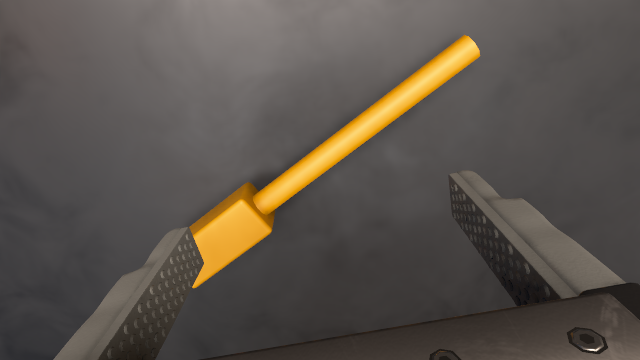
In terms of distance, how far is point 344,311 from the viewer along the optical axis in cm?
29.0

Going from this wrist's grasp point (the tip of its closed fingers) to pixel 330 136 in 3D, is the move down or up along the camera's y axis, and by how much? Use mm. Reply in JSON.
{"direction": "up", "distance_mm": 46}

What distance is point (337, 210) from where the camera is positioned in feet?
0.83

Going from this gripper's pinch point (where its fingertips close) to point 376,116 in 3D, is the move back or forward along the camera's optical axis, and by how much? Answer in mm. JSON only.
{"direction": "forward", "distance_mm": 56}

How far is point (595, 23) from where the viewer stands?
0.21m

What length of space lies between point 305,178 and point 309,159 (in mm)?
12

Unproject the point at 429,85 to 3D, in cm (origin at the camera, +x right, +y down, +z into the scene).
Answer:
(6.3, -5.4, 20.3)

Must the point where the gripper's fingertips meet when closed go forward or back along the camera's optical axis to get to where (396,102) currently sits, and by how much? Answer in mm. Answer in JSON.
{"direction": "forward", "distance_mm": 54}

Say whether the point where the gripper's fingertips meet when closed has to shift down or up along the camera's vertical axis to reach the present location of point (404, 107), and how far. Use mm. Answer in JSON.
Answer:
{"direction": "up", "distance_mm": 60}

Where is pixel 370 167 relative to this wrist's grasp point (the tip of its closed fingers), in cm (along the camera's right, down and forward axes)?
(3.5, -2.6, 8.9)

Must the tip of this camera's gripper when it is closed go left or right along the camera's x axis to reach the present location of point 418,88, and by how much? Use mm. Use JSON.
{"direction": "right", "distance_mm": 57}

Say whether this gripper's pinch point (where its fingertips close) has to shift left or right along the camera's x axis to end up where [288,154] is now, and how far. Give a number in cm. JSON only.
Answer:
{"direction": "left", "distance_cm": 2.1}

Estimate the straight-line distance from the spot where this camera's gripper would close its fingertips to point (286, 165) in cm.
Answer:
9.6

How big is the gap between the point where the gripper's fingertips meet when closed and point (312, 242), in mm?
116

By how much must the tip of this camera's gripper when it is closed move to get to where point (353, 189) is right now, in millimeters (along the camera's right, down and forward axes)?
(24, -11, 96)

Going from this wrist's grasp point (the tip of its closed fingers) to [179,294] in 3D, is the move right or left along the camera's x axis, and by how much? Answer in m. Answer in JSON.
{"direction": "left", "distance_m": 0.053}

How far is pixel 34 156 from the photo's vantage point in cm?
23.9

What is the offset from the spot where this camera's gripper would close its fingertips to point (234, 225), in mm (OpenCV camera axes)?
(-53, 11, 67)

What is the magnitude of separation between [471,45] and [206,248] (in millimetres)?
198
